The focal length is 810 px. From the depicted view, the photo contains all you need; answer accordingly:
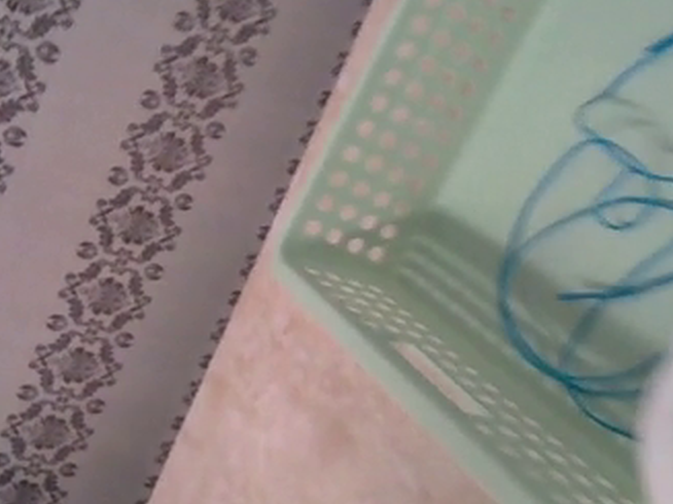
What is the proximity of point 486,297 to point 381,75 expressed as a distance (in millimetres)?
124

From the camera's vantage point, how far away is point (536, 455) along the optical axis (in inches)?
12.20

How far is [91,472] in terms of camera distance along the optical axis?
25.68 inches

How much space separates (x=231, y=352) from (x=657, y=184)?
331mm

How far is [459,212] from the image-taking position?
1.473ft

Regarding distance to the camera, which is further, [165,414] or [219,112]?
[165,414]

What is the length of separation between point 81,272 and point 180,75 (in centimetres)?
16.1

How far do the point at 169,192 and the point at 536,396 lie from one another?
1.132 feet

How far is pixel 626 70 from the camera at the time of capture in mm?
393

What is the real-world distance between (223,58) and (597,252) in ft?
1.114

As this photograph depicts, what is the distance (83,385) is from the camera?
0.626 m

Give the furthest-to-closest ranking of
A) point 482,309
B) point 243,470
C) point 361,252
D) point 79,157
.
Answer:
1. point 79,157
2. point 243,470
3. point 361,252
4. point 482,309

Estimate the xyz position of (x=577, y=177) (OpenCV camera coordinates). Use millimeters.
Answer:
(117, -36, 397)

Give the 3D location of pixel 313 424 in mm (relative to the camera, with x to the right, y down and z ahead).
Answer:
(-14, 107, 495)

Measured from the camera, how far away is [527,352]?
38.5cm

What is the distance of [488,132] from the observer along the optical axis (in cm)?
45.1

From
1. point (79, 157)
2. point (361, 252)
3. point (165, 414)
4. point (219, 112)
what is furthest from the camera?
point (165, 414)

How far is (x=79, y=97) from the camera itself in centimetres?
56.1

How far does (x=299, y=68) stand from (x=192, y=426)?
11.29 inches

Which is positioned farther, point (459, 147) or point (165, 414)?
point (165, 414)

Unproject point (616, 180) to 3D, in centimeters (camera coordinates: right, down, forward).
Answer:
(13.0, -3.3, 37.9)

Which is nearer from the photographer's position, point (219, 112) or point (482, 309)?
point (482, 309)

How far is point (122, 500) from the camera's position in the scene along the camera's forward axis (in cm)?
67.6
